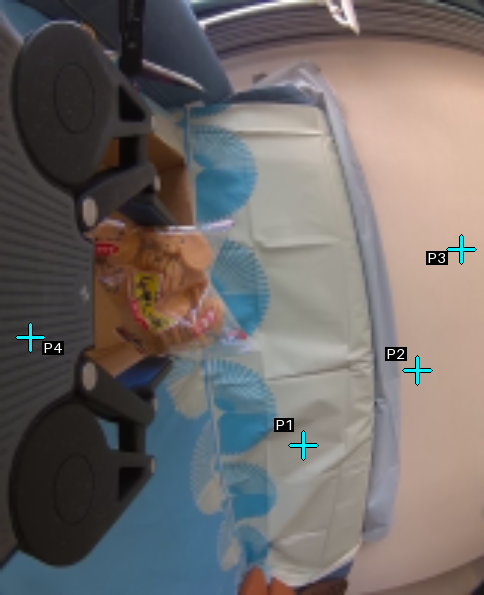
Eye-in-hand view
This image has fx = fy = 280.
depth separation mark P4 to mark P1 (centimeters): 61.8
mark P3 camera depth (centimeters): 68.6
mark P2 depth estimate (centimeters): 73.9
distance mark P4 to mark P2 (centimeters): 96.9
